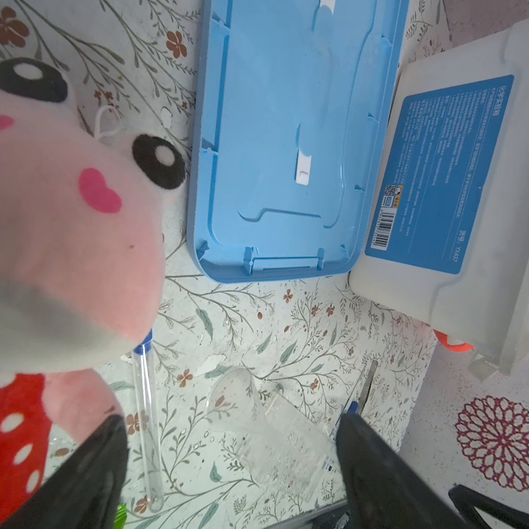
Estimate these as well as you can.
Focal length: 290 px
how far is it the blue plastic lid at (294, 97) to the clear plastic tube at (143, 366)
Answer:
about 24.1 cm
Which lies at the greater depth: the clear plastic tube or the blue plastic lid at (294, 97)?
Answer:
the blue plastic lid
